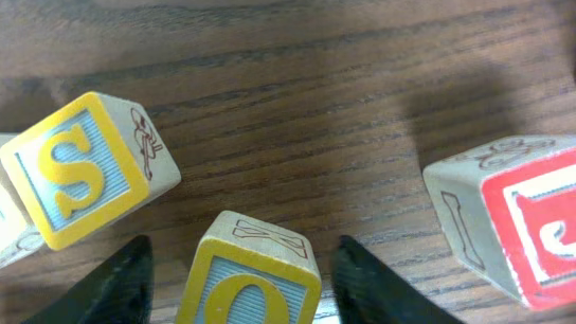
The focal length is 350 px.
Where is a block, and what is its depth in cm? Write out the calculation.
Pixel: (254, 285)
Endpoints: (192, 267), (317, 267)
Span in the image = 317 - 192 = 125 px
Physical span: about 2.9 cm
Depth = focal length * physical span / span in the image = 350 * 2.9 / 125 = 8.1 cm
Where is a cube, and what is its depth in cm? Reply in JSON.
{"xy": [502, 186], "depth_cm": 7.4}
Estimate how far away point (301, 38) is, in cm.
10.9
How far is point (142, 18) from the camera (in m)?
0.12
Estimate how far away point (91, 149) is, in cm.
8.3
